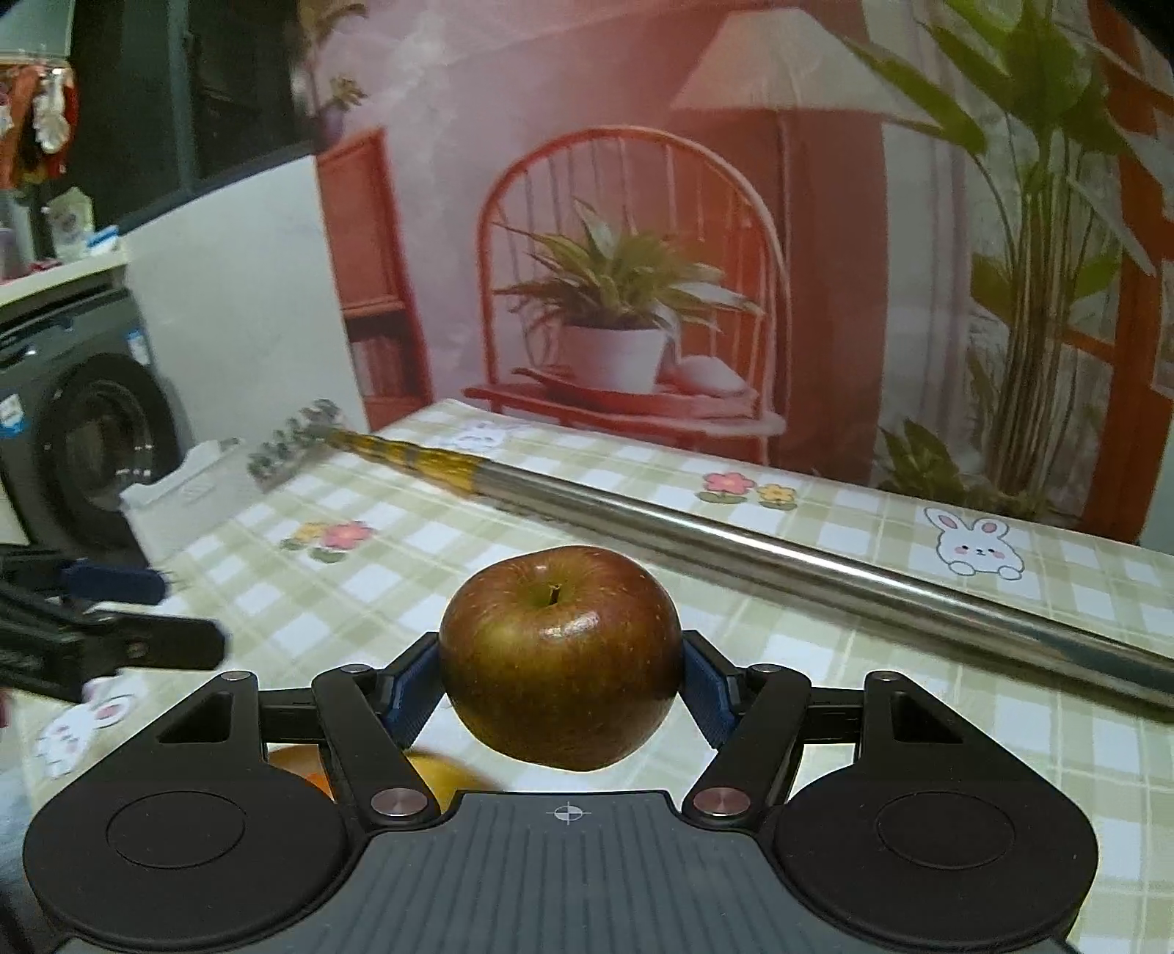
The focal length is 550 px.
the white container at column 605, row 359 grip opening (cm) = 8.0
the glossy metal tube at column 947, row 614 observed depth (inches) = 9.1
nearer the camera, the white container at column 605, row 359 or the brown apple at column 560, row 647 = brown apple
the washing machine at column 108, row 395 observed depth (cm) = 102.7
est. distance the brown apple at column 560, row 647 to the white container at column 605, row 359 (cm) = 62.4
